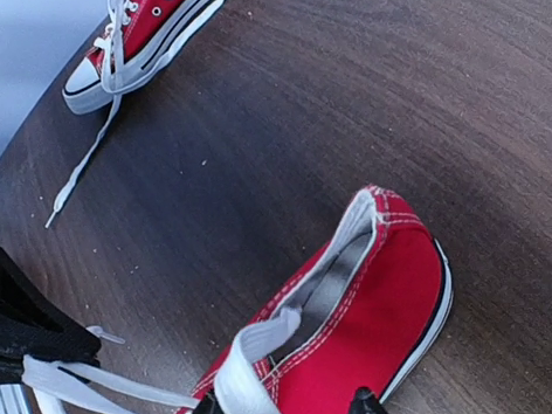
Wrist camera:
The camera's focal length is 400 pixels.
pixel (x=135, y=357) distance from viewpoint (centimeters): 25.6
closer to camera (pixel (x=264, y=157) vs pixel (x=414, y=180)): pixel (x=414, y=180)
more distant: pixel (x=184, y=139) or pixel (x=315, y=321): pixel (x=184, y=139)
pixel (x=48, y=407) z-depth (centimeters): 11.0
